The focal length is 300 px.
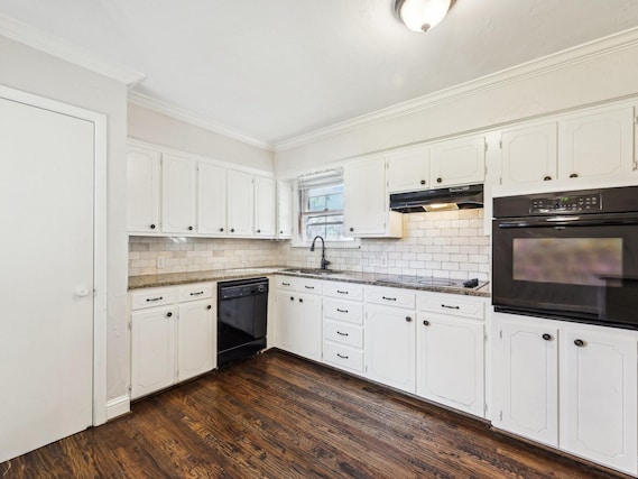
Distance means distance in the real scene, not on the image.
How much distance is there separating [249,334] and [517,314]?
2.46 m

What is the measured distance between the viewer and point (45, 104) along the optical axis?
6.28ft

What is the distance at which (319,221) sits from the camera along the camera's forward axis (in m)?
3.99

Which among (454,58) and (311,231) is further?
(311,231)

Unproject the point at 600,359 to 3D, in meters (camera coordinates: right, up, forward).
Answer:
(1.62, -0.69, 1.76)

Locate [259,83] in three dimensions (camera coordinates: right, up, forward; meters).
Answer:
(-0.50, 1.29, 2.47)

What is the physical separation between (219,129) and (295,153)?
97cm

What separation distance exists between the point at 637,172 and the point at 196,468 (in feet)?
9.88

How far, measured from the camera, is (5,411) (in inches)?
69.7

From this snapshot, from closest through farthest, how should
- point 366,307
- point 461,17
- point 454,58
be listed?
point 461,17 < point 454,58 < point 366,307

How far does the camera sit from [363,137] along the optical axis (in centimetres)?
318

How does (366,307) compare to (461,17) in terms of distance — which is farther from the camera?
(366,307)

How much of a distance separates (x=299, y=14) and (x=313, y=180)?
2.29 metres

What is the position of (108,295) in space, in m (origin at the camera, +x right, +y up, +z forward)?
(-1.57, -0.42, 2.19)

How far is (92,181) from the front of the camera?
2.11 meters

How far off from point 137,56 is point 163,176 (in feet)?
3.36

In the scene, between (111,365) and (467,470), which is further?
(111,365)

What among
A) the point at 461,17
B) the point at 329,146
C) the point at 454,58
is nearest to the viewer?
the point at 461,17

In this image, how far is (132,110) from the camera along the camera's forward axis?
2.68 metres

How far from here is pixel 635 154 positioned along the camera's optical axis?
1.92m

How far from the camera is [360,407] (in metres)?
2.40

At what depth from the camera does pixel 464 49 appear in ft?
6.69

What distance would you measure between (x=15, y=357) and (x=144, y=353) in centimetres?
79
